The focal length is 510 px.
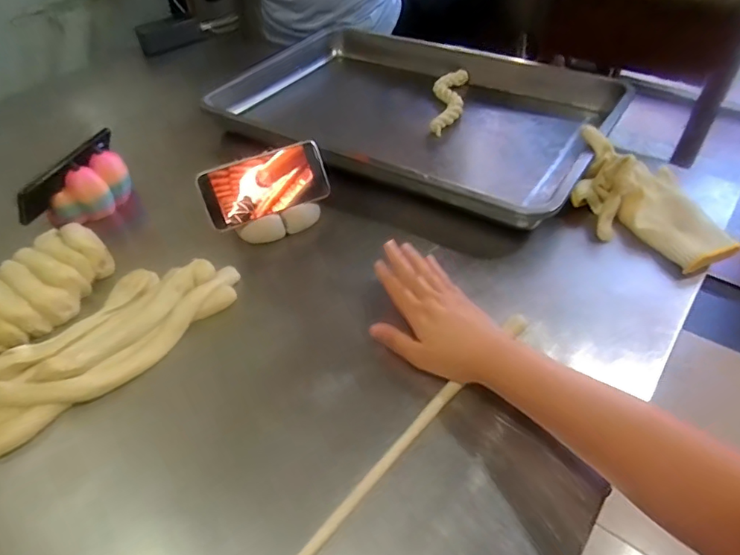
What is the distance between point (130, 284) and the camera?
0.58 m

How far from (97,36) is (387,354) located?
5.050ft

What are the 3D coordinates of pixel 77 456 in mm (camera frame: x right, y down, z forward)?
(-250, 153, 441)

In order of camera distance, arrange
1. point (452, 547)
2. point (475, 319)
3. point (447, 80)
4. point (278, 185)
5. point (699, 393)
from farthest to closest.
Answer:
point (699, 393) > point (447, 80) > point (278, 185) > point (475, 319) > point (452, 547)

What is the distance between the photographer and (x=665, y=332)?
1.742 feet

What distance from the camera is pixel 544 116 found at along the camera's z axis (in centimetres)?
81.9

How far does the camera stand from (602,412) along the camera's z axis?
1.283ft

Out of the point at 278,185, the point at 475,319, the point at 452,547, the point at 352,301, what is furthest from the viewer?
the point at 278,185

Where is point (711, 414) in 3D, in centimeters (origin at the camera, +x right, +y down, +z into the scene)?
(86.1, 34.6, 130.5)

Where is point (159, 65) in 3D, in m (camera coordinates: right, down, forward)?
(-0.474, -0.477, 1.152)

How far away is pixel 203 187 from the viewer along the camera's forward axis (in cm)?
61.7

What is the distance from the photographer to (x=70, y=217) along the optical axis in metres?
0.68

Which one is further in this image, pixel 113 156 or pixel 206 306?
pixel 113 156

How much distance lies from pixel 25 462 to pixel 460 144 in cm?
66.4

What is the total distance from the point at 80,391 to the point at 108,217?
30.5 centimetres

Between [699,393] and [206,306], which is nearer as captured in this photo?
[206,306]

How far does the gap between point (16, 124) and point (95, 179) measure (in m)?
0.60

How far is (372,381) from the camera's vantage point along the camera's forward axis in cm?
48.3

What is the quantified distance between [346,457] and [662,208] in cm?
48.6

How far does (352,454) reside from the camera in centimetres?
43.8

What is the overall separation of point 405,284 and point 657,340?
268 mm

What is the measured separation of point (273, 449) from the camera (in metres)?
0.44

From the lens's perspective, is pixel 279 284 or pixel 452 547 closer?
pixel 452 547
